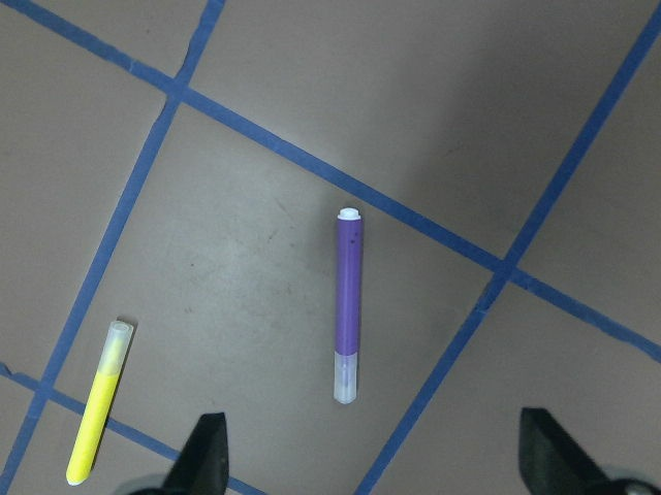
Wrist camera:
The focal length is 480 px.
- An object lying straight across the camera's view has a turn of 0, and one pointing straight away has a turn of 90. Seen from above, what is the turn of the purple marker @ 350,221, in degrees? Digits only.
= 89
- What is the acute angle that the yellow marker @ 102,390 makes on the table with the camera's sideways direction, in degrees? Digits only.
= 69
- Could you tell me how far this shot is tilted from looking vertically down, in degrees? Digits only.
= 12
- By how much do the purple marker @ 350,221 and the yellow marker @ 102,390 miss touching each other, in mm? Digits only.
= 141
